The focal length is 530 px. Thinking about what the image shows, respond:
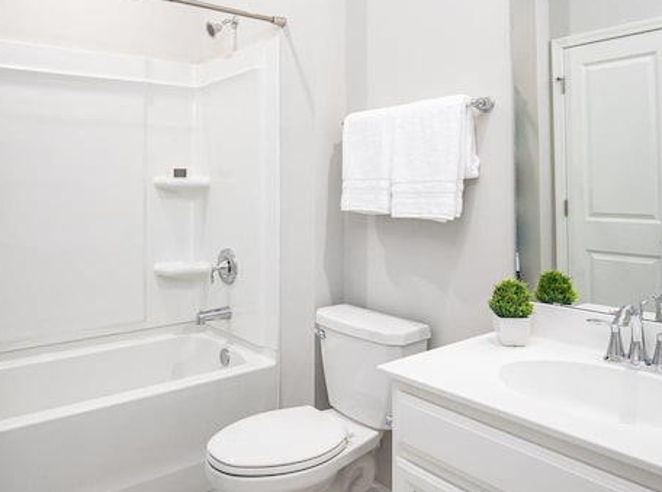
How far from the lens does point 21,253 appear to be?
8.01 feet

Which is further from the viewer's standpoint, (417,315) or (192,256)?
(192,256)

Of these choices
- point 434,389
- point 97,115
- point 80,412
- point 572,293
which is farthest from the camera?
point 97,115

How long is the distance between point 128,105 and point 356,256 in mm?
1420

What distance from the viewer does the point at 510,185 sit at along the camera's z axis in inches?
67.6

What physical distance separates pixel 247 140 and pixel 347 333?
103 cm

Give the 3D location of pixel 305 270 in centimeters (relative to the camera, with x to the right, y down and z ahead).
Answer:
(-11, 10, 228)

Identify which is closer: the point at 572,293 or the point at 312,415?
the point at 572,293

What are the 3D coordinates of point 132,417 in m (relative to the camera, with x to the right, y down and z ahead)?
(-0.74, 0.63, 2.03)

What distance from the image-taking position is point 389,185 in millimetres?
1951

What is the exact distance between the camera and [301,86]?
2.22 metres

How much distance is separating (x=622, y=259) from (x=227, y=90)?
192cm

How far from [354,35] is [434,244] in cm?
98

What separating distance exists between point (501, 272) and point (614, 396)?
52 cm

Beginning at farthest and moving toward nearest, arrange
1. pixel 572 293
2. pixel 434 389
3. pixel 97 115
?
pixel 97 115, pixel 572 293, pixel 434 389

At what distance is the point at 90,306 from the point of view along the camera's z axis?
104 inches

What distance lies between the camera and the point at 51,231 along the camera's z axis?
2512 millimetres

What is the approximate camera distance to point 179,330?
2900 millimetres

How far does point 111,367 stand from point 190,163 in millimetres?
1122

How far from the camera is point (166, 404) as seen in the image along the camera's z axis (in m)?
2.10

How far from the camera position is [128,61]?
265cm

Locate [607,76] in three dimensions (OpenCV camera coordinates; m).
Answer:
(0.77, -0.48, 1.47)

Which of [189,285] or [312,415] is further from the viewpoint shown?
[189,285]
